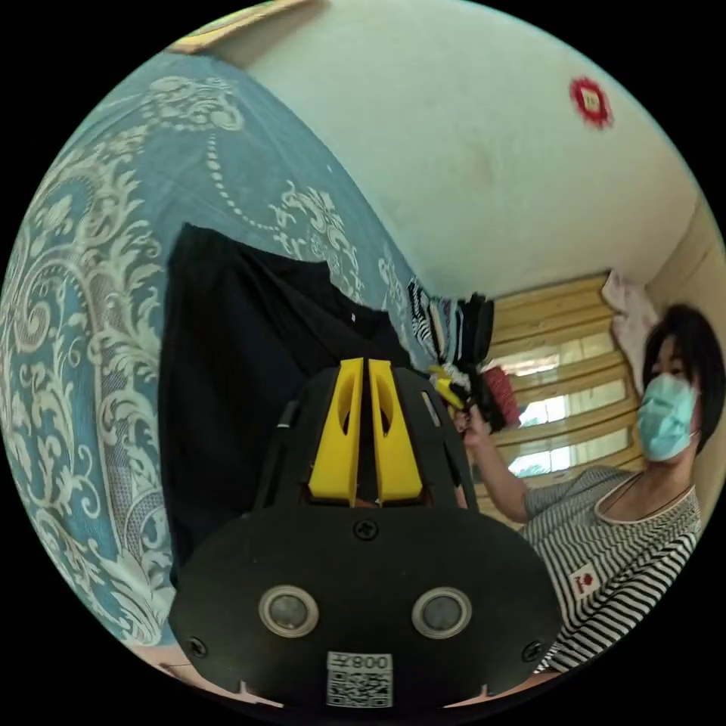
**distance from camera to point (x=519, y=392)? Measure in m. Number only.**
1.270

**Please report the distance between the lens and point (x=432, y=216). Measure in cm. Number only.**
75.1

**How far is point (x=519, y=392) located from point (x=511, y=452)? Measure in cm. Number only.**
46.5

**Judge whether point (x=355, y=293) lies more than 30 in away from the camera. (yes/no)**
no

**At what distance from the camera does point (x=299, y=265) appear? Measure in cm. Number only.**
25.4

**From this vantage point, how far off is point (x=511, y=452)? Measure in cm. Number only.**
129.7

